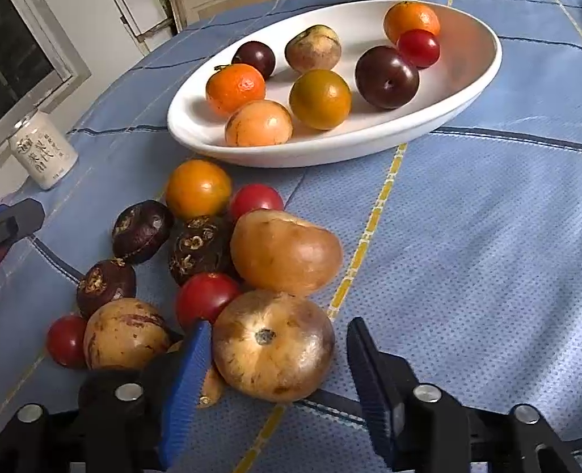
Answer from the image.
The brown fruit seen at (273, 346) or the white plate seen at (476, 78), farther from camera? white plate
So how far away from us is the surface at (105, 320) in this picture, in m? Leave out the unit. 0.137
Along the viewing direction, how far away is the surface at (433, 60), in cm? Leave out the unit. 22.0
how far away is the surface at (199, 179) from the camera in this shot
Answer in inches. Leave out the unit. 7.3
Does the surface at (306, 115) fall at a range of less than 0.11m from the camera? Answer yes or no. No.
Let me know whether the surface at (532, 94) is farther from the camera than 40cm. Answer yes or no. No.
